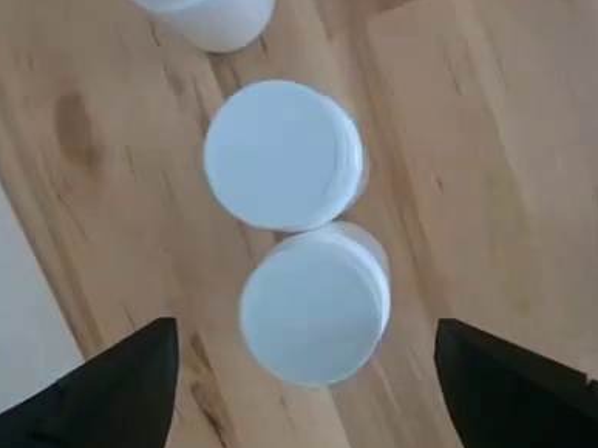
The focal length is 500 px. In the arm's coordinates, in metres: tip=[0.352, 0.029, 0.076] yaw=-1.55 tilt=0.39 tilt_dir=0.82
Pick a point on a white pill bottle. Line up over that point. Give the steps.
White pill bottle: at (215, 5)
Going straight down, the gripper lands at: (325, 323)
Offset right in the picture ≈ -0.037 m
Offset up in the picture ≈ 0.088 m
Picture right, in the arm's axes = (cos(yaw), sin(yaw)) = (cos(-1.55), sin(-1.55)) = (0.021, -1.000)
Picture up, in the arm's axes = (-sin(yaw), cos(yaw)) = (1.000, 0.021)
Move = offset right × picture right + offset up × picture up = -0.037 × (0.021, -1.000) + 0.088 × (1.000, 0.021) = (0.087, 0.039) m
Target = tip + move = (0.352, 0.029) + (0.087, 0.039) = (0.439, 0.068) m
Distance to move = √(0.087² + 0.039²) = 0.095 m
Lined up already (within 0.02 m)? 0.095 ≥ 0.02, so no
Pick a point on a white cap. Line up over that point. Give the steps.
White cap: at (283, 159)
Going straight down, the gripper lands at: (325, 323)
Offset right in the picture ≈ -0.010 m
Offset up in the picture ≈ 0.040 m
Picture right, in the arm's axes = (cos(yaw), sin(yaw)) = (cos(-1.55), sin(-1.55)) = (0.021, -1.000)
Picture up, in the arm's axes = (-sin(yaw), cos(yaw)) = (1.000, 0.021)
Move = offset right × picture right + offset up × picture up = -0.010 × (0.021, -1.000) + 0.040 × (1.000, 0.021) = (0.040, 0.011) m
Target = tip + move = (0.352, 0.029) + (0.040, 0.011) = (0.392, 0.040) m
Distance to move = √(0.040² + 0.011²) = 0.041 m
Lined up already (within 0.02 m)? 0.041 ≥ 0.02, so no
